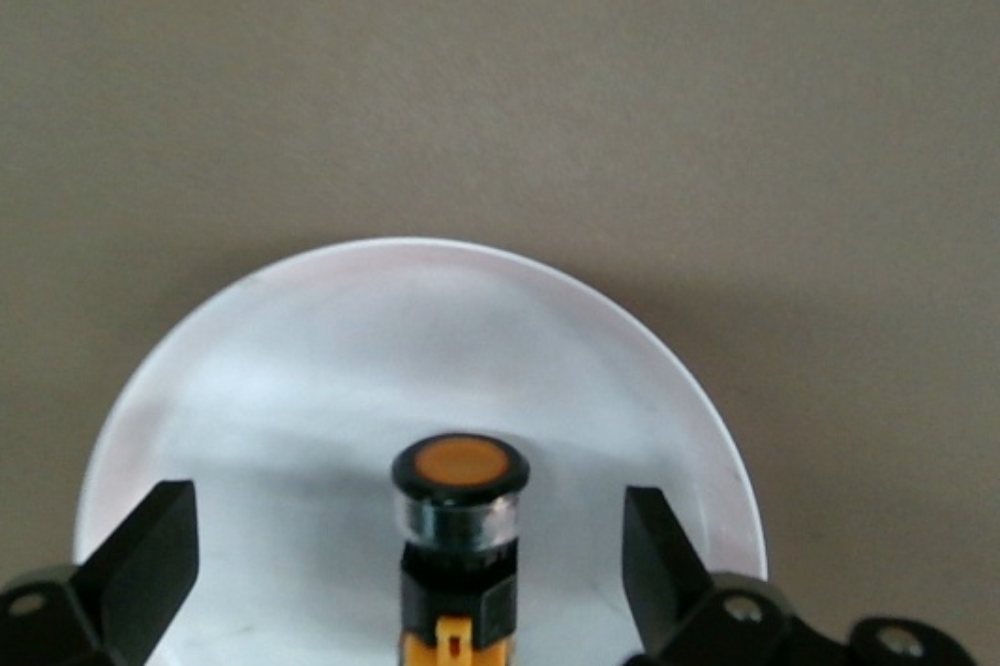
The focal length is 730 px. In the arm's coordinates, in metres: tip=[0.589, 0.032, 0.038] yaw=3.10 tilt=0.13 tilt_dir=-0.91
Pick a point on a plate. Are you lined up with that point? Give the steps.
Plate: pixel (274, 368)
Where the gripper would land: (420, 491)
Offset right in the picture ≈ -0.045 m
Offset up in the picture ≈ 0.023 m
Picture right, in the arm's axes = (cos(yaw), sin(yaw)) = (cos(3.10), sin(3.10)) = (-0.999, 0.042)
Picture up, in the arm's axes = (-sin(yaw), cos(yaw)) = (-0.042, -0.999)
Move = offset right × picture right + offset up × picture up = -0.045 × (-0.999, 0.042) + 0.023 × (-0.042, -0.999) = (0.044, -0.025) m
Target = tip + move = (0.589, 0.032) + (0.044, -0.025) = (0.633, 0.007) m
Length of the move = √(0.044² + (-0.025)²) = 0.051 m
Lined up (within 0.02 m)? 0.051 ≥ 0.02, so no
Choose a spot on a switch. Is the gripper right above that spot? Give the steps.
Switch: pixel (454, 537)
Where the gripper would land: (420, 491)
Offset right in the picture ≈ 0.008 m
Offset up in the picture ≈ -0.010 m
Picture right, in the arm's axes = (cos(yaw), sin(yaw)) = (cos(3.10), sin(3.10)) = (-0.999, 0.042)
Picture up, in the arm's axes = (-sin(yaw), cos(yaw)) = (-0.042, -0.999)
Move = offset right × picture right + offset up × picture up = 0.008 × (-0.999, 0.042) + (-0.010) × (-0.042, -0.999) = (-0.008, 0.010) m
Target = tip + move = (0.589, 0.032) + (-0.008, 0.010) = (0.581, 0.042) m
Length of the move = √((-0.008)² + 0.010²) = 0.013 m
Lined up (within 0.02 m)? 0.013 < 0.02, so yes
